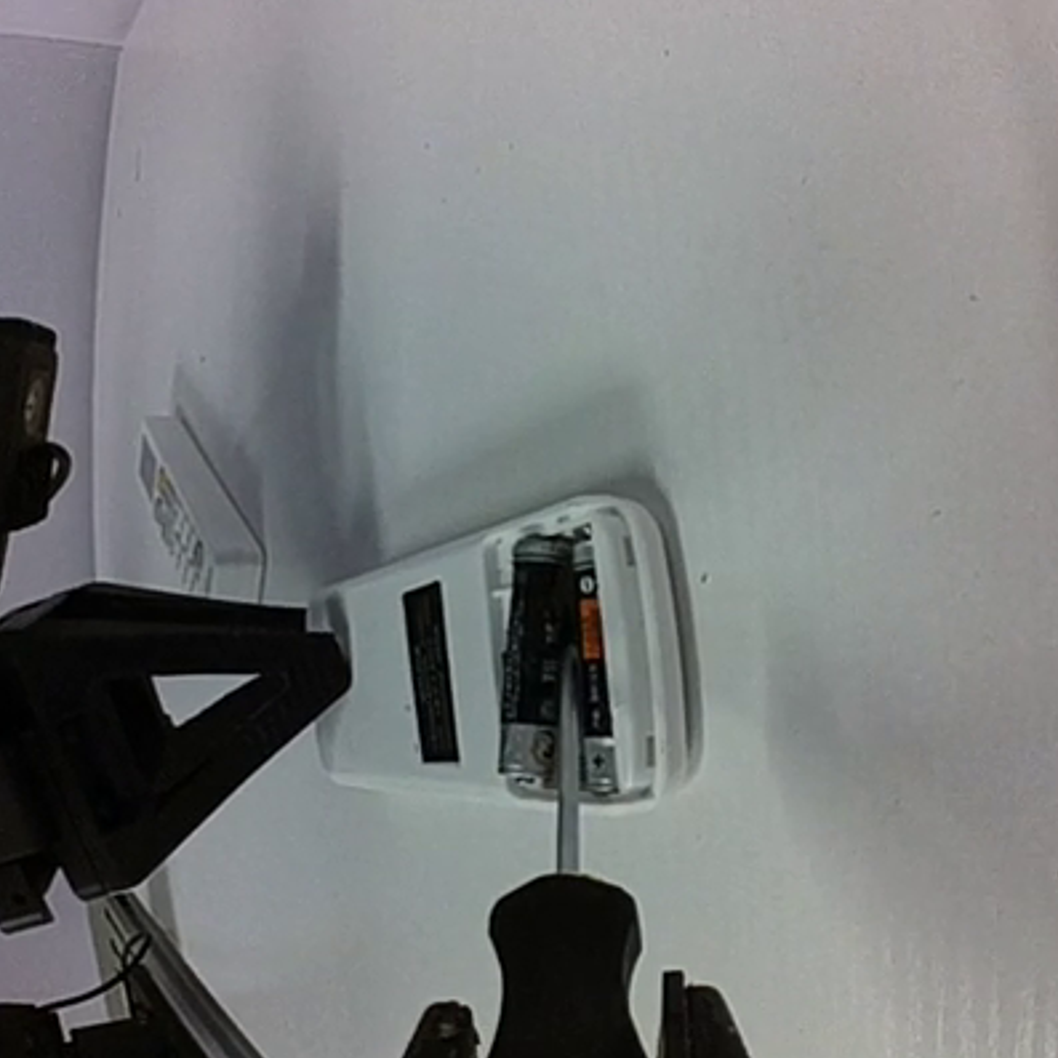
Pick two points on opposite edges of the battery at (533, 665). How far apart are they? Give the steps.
Actual size: about 4.5 cm
Endpoints: (523, 787), (545, 538)
Apparent size = sqrt((545 - 523)^2 + (787 - 538)^2) = 250 px
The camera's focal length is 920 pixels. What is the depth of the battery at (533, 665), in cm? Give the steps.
Distance = focal length * actual size / apparent size = 920 * 4.5 / 250 = 16.6 cm
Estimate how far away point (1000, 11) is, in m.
0.098
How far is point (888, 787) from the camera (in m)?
0.122
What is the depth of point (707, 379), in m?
0.147
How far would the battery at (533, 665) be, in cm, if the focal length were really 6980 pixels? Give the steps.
Distance = focal length * actual size / apparent size = 6980 * 4.5 / 250 = 125.6 cm
